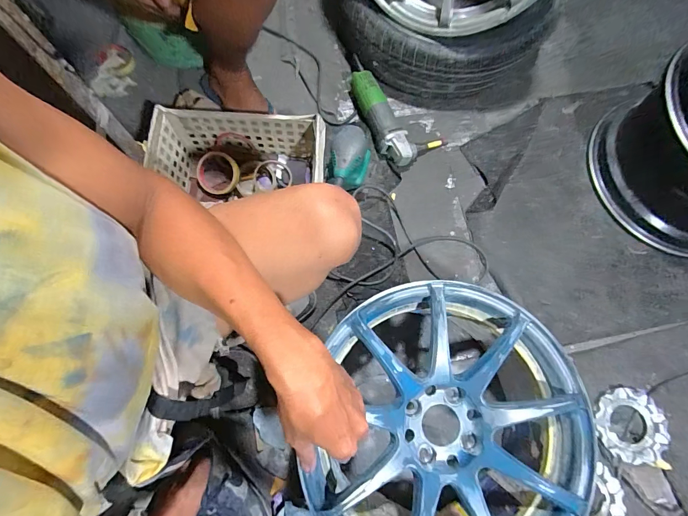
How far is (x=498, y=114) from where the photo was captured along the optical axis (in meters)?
0.89

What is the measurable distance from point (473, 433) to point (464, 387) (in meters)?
0.08

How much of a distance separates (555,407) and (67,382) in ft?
1.91

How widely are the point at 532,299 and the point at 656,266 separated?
0.957 ft

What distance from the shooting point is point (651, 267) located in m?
0.77

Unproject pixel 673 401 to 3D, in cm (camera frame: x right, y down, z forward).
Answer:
(67.1, 29.3, 70.1)

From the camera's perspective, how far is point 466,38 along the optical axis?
0.73m

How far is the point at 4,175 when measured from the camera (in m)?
0.19

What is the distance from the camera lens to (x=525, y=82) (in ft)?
3.02

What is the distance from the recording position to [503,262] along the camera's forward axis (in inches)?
30.54

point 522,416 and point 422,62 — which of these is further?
point 422,62

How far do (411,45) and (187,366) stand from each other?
2.543ft

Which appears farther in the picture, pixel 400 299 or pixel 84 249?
pixel 400 299

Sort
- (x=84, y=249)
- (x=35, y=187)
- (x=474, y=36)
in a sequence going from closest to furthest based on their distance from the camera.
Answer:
(x=35, y=187)
(x=84, y=249)
(x=474, y=36)

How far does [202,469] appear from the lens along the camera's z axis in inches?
22.84

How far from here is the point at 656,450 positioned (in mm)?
664

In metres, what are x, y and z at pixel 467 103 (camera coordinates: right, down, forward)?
(0.320, -0.400, 0.892)

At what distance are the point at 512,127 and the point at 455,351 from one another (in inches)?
22.70

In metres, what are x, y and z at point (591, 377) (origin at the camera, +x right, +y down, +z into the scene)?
(0.511, 0.247, 0.712)

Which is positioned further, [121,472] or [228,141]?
[228,141]

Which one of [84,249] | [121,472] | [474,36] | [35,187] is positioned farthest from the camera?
[474,36]

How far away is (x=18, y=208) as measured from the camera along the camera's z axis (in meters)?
0.19

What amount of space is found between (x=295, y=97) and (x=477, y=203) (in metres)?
0.52
